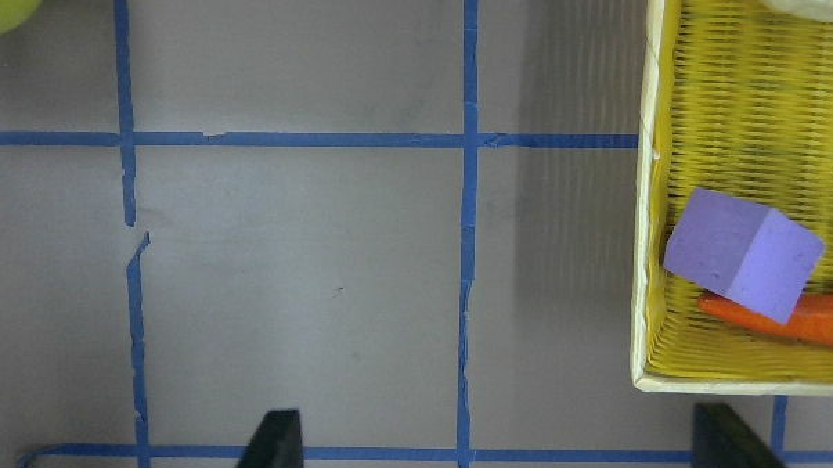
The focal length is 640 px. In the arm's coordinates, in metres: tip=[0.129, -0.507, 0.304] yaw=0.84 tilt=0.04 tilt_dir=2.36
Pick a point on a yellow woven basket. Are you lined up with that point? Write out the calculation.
Yellow woven basket: pixel (764, 104)
Spot straight below the gripper: (465, 242)
Error right in the picture ≈ 0.207 m
Error up in the picture ≈ 0.094 m
Picture right, in the arm's axes = (cos(yaw), sin(yaw)) = (cos(0.84), sin(0.84)) = (0.667, 0.745)
Picture up, in the arm's axes = (-sin(yaw), cos(yaw)) = (-0.745, 0.667)
Move = error right × picture right + error up × picture up = 0.207 × (0.667, 0.745) + 0.094 × (-0.745, 0.667) = (0.068, 0.217) m
Goal = tip + move = (0.129, -0.507) + (0.068, 0.217) = (0.197, -0.290) m
Distance to move = √(0.068² + 0.217²) = 0.227 m
Lined up (within 0.02 m)? 0.227 ≥ 0.02, so no
